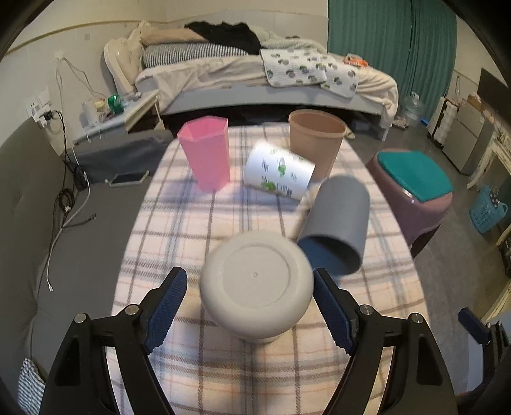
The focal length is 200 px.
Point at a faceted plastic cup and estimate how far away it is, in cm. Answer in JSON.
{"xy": [206, 153], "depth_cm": 23.6}
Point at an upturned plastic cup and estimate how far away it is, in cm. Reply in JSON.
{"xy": [256, 289], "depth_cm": 9.6}
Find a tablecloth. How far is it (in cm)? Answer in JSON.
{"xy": [178, 230], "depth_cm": 24.9}
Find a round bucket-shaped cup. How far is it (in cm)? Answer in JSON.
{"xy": [316, 140], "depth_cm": 24.0}
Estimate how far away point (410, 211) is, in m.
0.346
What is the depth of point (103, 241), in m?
0.478
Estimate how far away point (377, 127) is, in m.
1.315
